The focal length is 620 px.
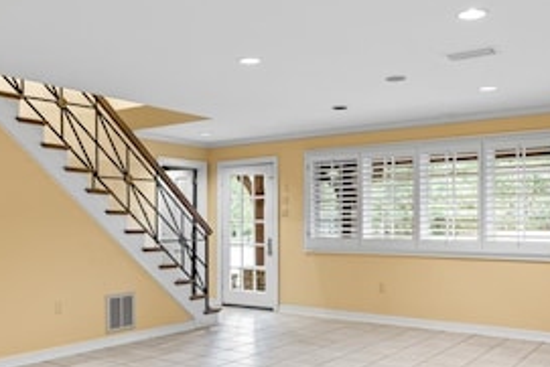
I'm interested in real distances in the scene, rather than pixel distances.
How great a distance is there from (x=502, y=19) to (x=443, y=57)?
86cm

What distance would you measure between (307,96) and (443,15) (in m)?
2.32

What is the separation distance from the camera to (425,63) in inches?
190

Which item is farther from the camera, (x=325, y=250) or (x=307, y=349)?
(x=325, y=250)

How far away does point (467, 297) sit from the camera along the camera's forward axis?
695 cm

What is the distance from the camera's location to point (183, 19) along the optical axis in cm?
374

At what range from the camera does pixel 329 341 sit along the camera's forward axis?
650 centimetres

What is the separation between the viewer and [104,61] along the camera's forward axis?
4671 mm

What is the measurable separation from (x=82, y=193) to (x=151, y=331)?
69.7 inches

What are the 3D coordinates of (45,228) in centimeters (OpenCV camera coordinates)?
(-213, 42, 561)

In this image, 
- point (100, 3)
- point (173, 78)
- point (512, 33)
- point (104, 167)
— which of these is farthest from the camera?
point (104, 167)

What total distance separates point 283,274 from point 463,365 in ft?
11.5

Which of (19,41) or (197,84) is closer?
(19,41)

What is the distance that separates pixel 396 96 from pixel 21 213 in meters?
3.64

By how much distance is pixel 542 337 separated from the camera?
21.2 ft

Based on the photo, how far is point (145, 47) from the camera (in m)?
4.31

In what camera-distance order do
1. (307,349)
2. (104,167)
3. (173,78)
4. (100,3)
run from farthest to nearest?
(104,167)
(307,349)
(173,78)
(100,3)

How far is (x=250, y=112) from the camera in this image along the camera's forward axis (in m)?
6.76

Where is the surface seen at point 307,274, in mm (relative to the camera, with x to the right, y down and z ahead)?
(432, 1252, 8307)

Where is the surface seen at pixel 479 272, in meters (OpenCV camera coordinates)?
(2.27, 1.01, 6.89)

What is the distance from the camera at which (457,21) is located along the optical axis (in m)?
3.83

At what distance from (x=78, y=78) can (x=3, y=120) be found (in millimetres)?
769

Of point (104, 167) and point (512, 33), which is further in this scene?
point (104, 167)
